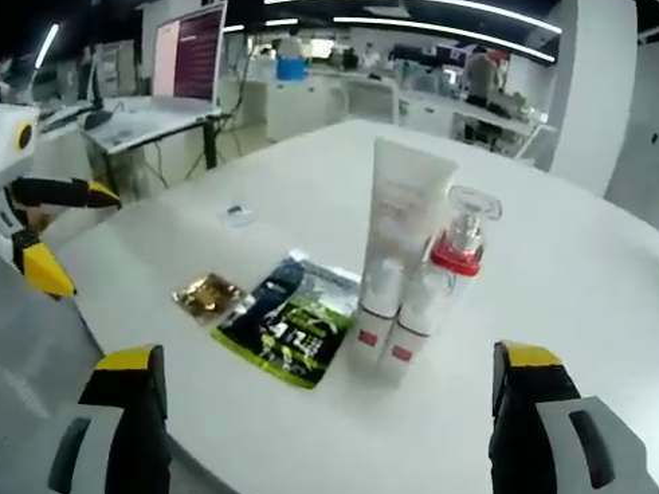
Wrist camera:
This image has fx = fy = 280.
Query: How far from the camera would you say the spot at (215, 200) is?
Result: 480 millimetres
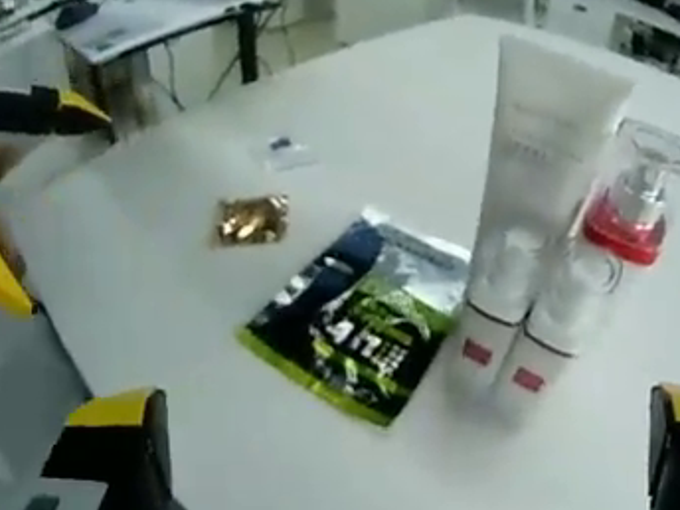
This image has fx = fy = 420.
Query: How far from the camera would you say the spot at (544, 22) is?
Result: 1853 millimetres
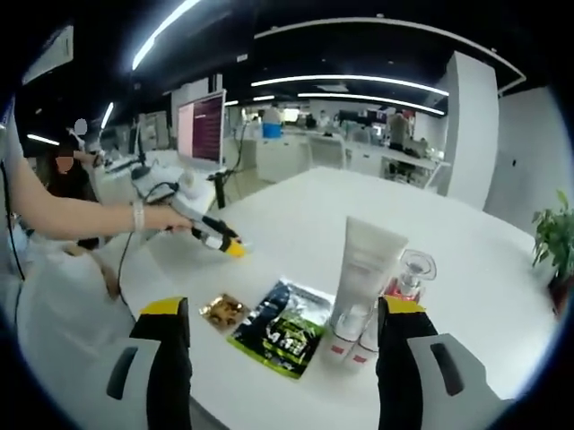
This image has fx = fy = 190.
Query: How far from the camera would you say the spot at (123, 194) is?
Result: 1221 millimetres
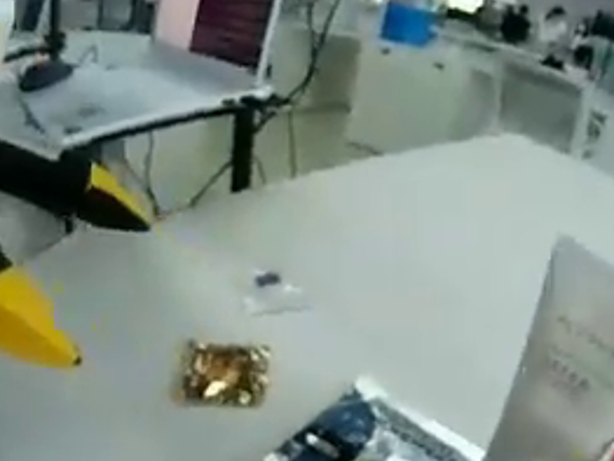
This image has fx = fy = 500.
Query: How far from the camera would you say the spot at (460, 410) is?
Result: 325 millimetres
